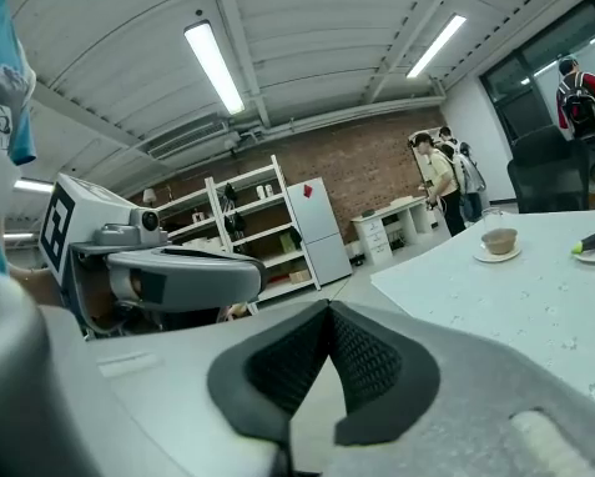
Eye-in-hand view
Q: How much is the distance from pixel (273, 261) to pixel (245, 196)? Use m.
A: 1.22 meters or so.
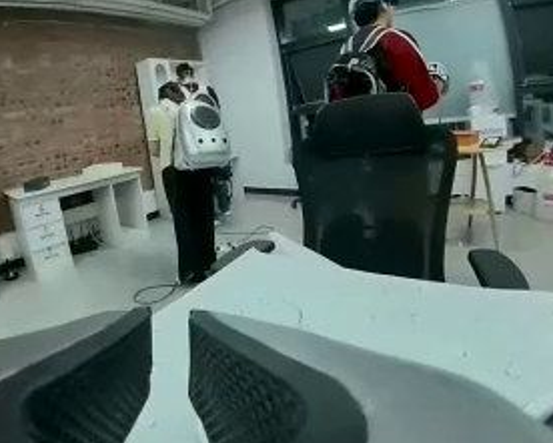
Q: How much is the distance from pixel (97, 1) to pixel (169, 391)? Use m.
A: 3.25 meters or so.
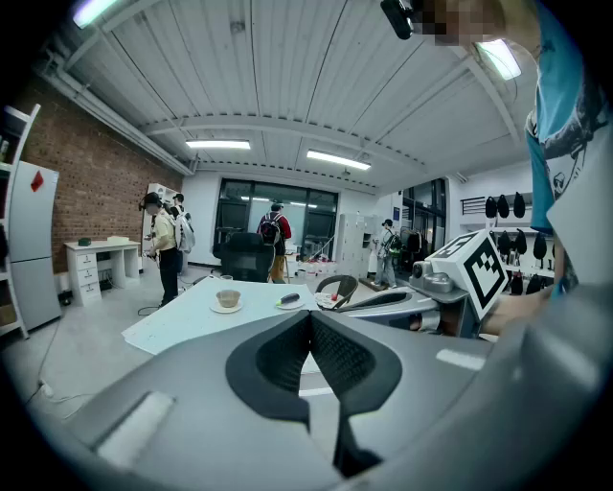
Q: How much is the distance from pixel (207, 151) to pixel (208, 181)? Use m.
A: 0.88 meters or so.
